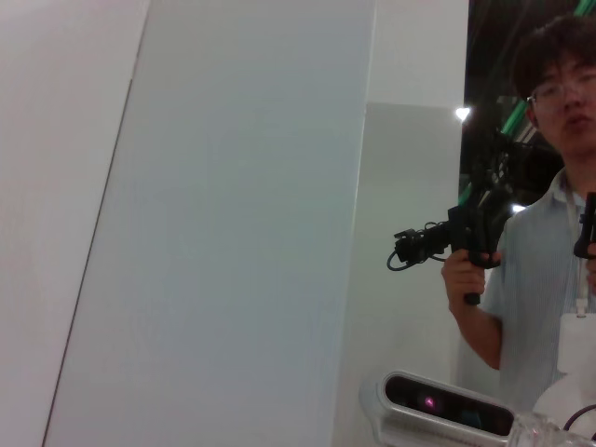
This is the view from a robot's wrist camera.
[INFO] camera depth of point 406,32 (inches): 83.9
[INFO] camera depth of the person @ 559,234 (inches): 41.7
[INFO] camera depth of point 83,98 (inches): 30.6
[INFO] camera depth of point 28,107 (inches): 25.6
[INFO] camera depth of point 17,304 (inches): 26.4
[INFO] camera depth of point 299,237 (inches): 34.7
